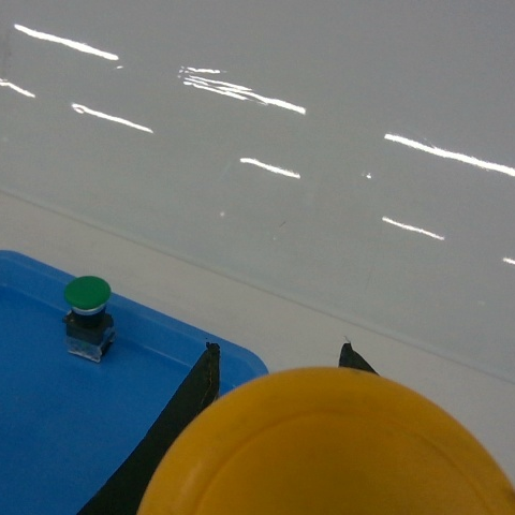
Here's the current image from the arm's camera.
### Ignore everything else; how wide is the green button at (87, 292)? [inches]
1.4

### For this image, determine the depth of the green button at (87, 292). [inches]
14.0

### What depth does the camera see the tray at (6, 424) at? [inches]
13.2

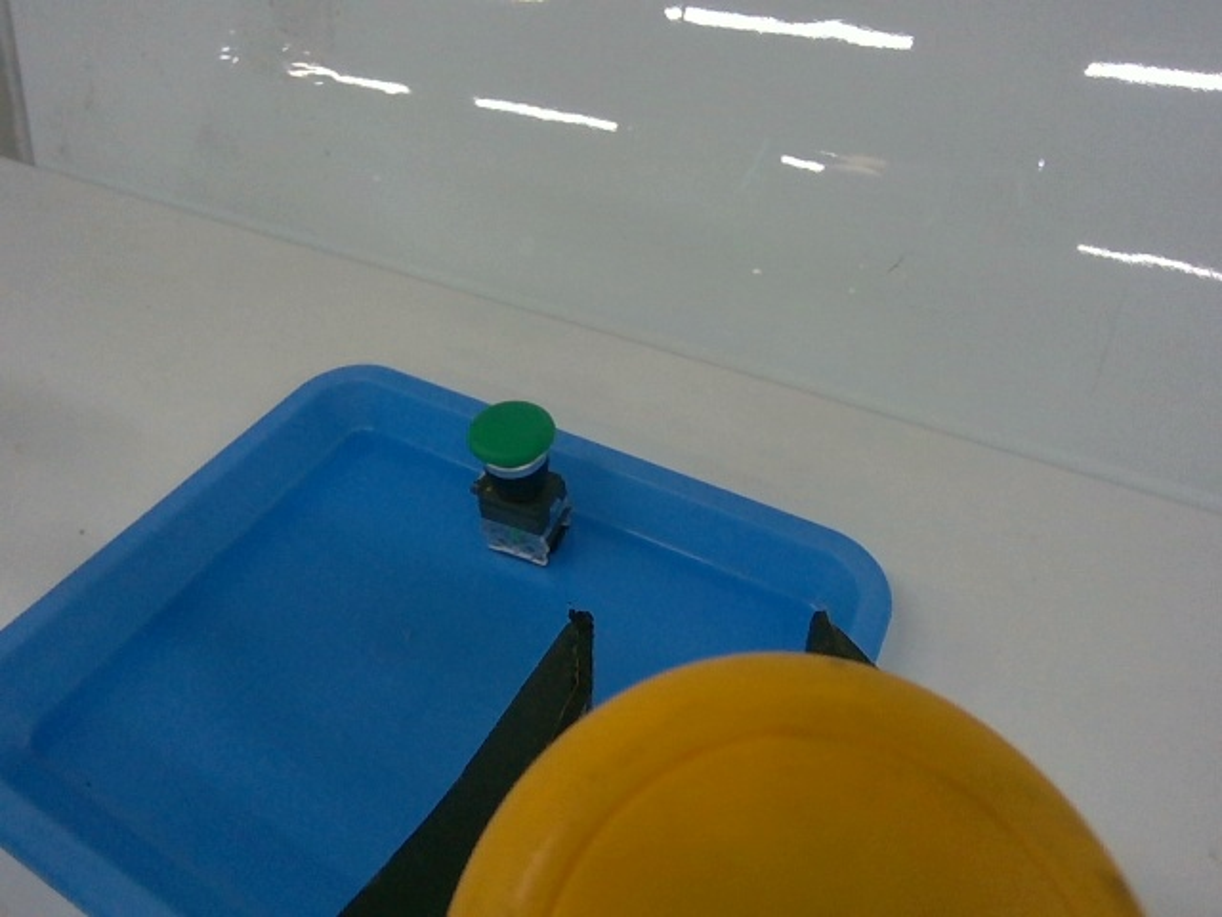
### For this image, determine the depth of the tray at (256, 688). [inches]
12.9

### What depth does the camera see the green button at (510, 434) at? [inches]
12.7

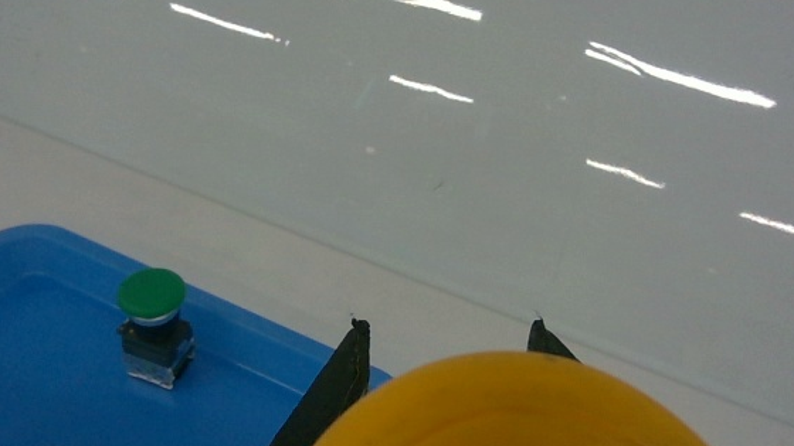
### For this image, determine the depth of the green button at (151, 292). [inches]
12.9

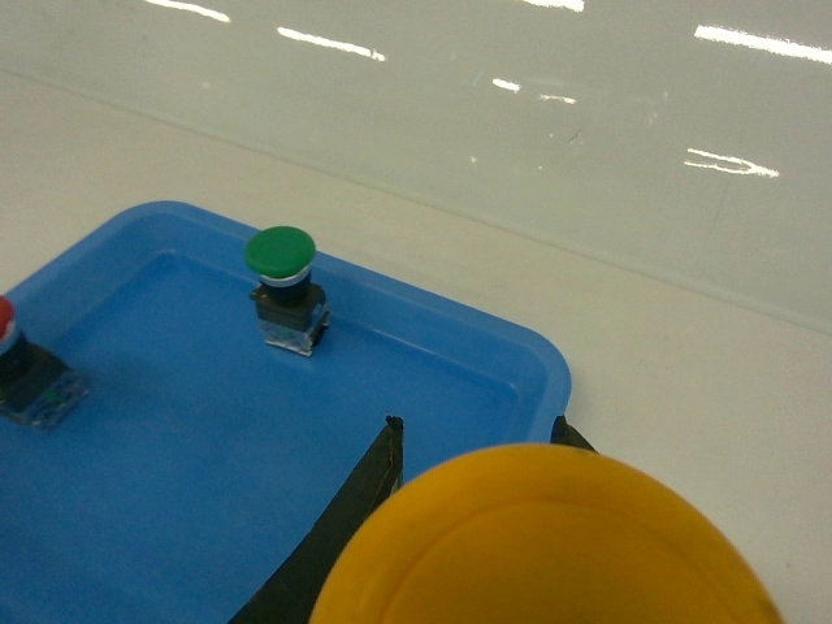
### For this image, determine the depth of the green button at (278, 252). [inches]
10.9

